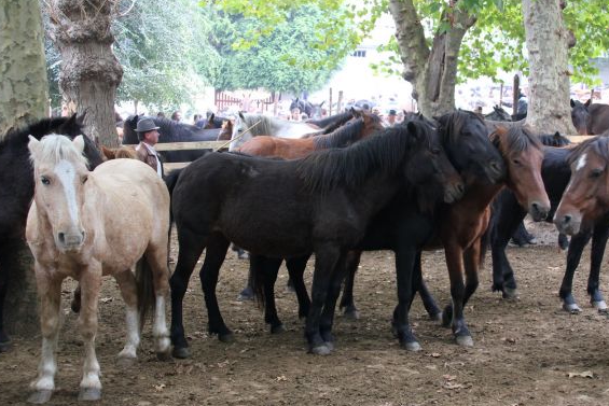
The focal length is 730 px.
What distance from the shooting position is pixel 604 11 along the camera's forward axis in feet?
66.4

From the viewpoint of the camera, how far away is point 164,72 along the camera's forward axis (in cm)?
2599

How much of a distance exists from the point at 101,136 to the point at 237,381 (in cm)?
850

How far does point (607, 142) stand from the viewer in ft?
20.0

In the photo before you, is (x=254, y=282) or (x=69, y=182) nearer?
(x=69, y=182)

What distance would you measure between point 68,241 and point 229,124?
1173 cm

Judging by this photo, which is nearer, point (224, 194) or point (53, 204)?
point (53, 204)

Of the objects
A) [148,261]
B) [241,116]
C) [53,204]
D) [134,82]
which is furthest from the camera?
[134,82]

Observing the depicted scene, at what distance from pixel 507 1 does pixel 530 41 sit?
175 inches

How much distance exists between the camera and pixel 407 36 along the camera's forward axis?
14122 millimetres

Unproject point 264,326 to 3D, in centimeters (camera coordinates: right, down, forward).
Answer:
(-40, 124, 734)

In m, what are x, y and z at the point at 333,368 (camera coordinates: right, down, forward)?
(0.24, 1.36, 5.97)

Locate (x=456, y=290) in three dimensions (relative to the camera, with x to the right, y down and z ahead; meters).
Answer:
(1.40, 0.80, 6.70)

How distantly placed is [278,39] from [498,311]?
148ft

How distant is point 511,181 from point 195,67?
2520 centimetres

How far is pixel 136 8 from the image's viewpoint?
24739mm

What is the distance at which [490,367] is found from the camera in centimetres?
602

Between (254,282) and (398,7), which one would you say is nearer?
(254,282)

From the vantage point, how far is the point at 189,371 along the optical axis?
19.3 feet

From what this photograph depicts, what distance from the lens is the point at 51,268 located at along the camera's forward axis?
5.16 metres

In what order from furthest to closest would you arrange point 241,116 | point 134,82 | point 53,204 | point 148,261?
point 134,82 → point 241,116 → point 148,261 → point 53,204

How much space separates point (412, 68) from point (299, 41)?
39511mm

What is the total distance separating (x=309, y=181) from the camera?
21.2 ft
